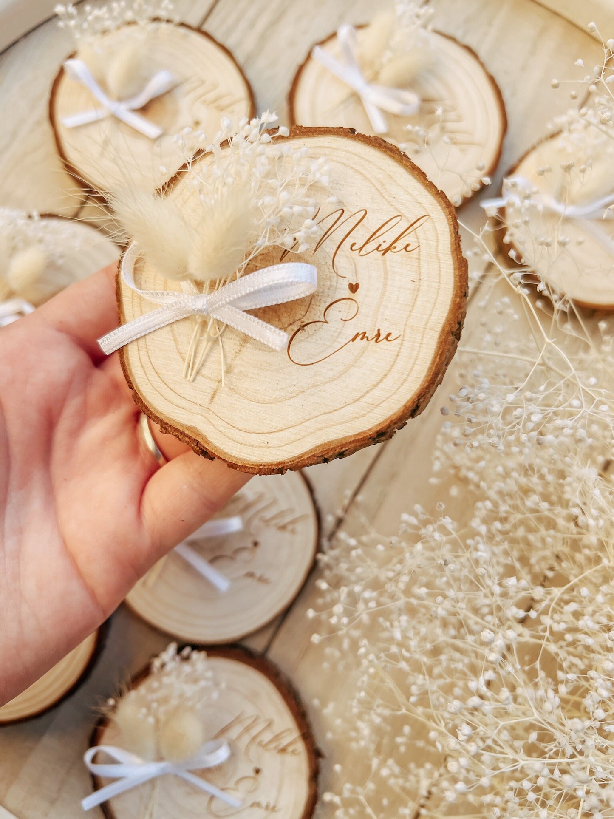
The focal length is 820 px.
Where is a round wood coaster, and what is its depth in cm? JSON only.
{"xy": [326, 330], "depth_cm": 21.1}
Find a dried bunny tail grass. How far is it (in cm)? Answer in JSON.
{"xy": [223, 235], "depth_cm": 19.9}
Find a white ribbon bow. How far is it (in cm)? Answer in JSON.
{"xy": [218, 302], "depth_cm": 21.2}
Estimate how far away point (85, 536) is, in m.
0.242
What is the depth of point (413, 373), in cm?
20.3
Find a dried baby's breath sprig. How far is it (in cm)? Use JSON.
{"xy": [225, 213], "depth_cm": 19.9}
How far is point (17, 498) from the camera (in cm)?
24.8
